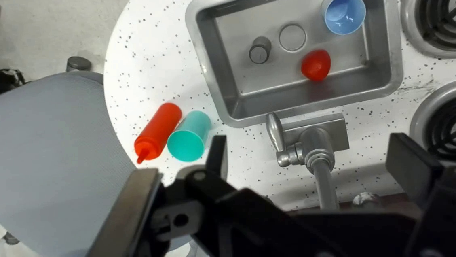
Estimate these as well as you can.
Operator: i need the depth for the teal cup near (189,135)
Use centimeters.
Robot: The teal cup near (189,135) appears at a camera distance of 37.4 cm.
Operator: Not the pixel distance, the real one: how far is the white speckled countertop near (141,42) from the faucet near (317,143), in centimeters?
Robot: The straight-line distance between the white speckled countertop near (141,42) and the faucet near (317,143) is 26.9 cm.
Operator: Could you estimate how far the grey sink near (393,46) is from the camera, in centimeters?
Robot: Measured from the camera, the grey sink near (393,46) is 35.6 cm away.
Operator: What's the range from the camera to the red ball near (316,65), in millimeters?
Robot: The red ball near (316,65) lies at roughly 423 mm from the camera.
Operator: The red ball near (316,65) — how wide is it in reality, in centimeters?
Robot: In reality, the red ball near (316,65) is 4.4 cm wide.
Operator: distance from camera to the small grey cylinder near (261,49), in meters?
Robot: The range from the camera to the small grey cylinder near (261,49) is 0.406 m.
